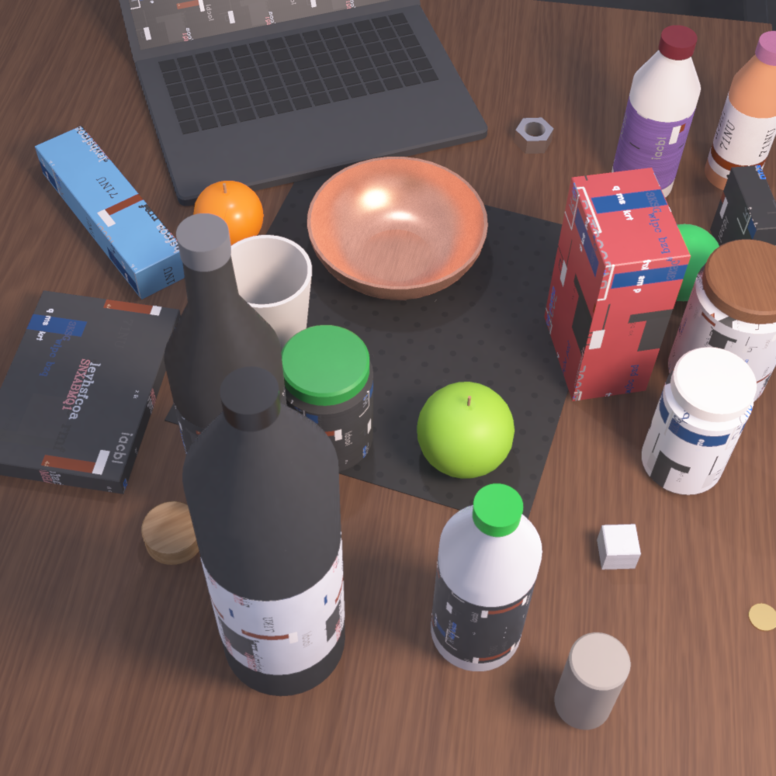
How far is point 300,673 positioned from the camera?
2.627ft

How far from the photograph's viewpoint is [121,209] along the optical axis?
1047 mm

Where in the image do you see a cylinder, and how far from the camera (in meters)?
(591, 680), 0.757 meters

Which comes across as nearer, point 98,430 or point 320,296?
point 98,430

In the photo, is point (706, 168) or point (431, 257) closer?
point (431, 257)

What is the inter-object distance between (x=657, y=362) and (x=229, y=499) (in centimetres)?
49.4

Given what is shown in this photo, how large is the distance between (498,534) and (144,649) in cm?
29.5

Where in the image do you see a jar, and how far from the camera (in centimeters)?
[332, 387], 84.8 centimeters

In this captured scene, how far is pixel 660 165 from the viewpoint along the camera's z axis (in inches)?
42.17

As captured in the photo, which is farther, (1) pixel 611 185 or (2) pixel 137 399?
(2) pixel 137 399

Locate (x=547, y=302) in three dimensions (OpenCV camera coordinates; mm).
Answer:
(137, -73, 1010)

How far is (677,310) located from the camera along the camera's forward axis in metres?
1.036

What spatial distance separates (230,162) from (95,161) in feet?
0.406

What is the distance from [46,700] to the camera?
82.4 centimetres

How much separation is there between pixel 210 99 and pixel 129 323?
0.293 metres

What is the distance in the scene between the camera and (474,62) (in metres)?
1.224

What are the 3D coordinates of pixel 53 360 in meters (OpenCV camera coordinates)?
(-0.275, -0.023, 0.970)

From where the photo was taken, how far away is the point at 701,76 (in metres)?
1.217

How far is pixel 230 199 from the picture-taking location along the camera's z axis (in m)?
1.027
